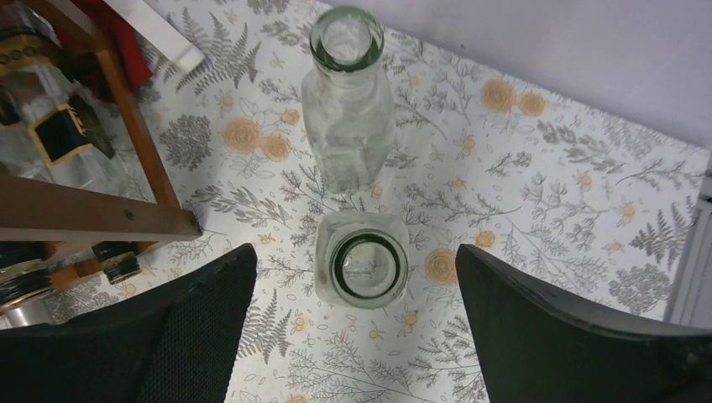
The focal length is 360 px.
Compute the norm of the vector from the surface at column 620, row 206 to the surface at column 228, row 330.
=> 444 mm.
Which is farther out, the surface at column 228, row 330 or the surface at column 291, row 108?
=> The surface at column 291, row 108.
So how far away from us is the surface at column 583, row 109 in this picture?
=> 415 mm.
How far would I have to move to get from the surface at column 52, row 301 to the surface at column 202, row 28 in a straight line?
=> 337 mm.
